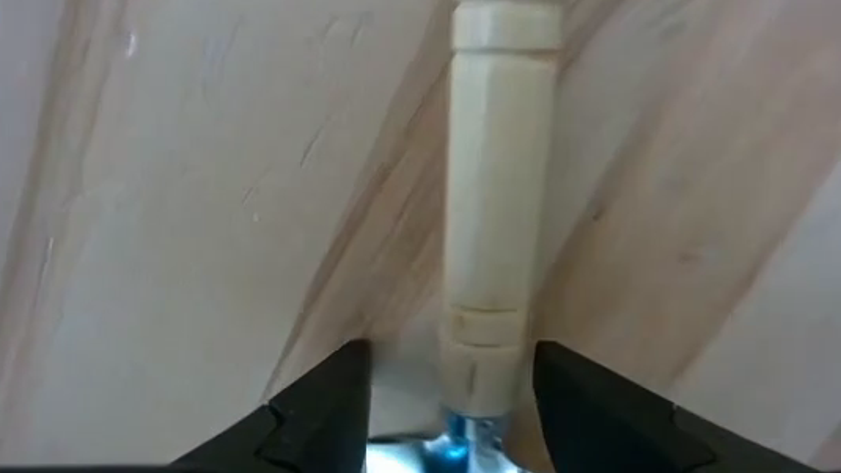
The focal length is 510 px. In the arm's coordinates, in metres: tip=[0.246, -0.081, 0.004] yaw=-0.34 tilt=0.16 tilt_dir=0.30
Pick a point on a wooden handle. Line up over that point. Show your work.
Wooden handle: pixel (506, 16)
Going straight down, the gripper lands at: (455, 362)
Offset right in the picture ≈ 0.005 m
Offset up in the picture ≈ 0.066 m
Picture right, in the arm's axes = (cos(yaw), sin(yaw)) = (cos(-0.34), sin(-0.34)) = (0.943, -0.333)
Picture up, in the arm's axes = (-sin(yaw), cos(yaw)) = (0.333, 0.943)
Move = offset right · picture right + offset up · picture up = 0.005 · (0.943, -0.333) + 0.066 · (0.333, 0.943) = (0.027, 0.061) m
Target = tip + move = (0.246, -0.081) + (0.027, 0.061) = (0.273, -0.020) m
Distance to move = √(0.027² + 0.061²) = 0.067 m
Lined up already (within 0.02 m)? 0.067 ≥ 0.02, so no
